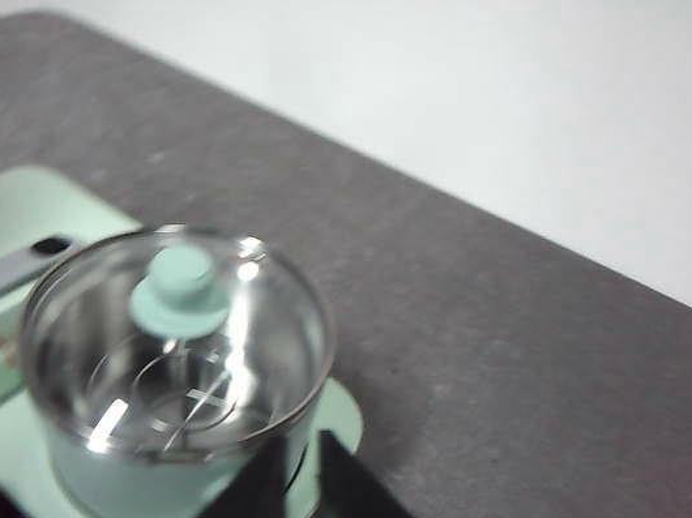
Along the tool axis, the pot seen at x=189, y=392 sits beyond the tool tip by 20.8 cm.
The lateral shift required before the jaws line up with the pot is 6.7 cm to the left.
